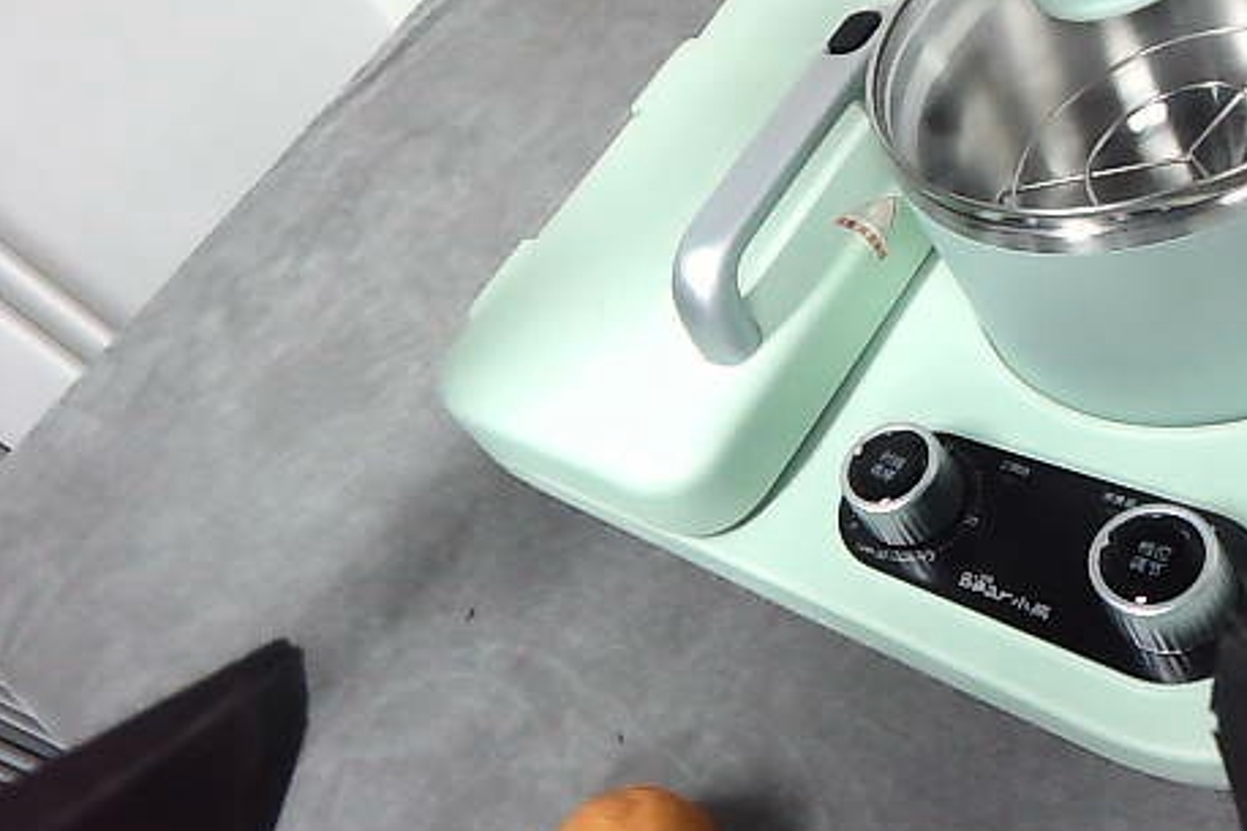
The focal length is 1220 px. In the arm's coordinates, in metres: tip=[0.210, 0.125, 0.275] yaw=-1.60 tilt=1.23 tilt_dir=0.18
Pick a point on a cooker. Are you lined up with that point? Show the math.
Cooker: at (1172, 292)
Where the gripper would land if it went straight down: below the image
Error right in the image ~ 0.047 m
Error up in the image ~ 0.167 m
Image right, in the arm's axes = (cos(yaw), sin(yaw)) = (cos(-1.60), sin(-1.60)) = (-0.029, -1.000)
Image up, in the arm's axes = (-sin(yaw), cos(yaw)) = (1.000, -0.029)
Move = error right * image right + error up * image up = 0.047 * (-0.029, -1.000) + 0.167 * (1.000, -0.029) = (0.166, -0.052) m
Goal = tip + move = (0.210, 0.125) + (0.166, -0.052) = (0.376, 0.073) m
Length of the move = sqrt(0.166**2 + (-0.052)**2) = 0.174 m
Lined up (within 0.02 m)? 0.174 >= 0.02, so no
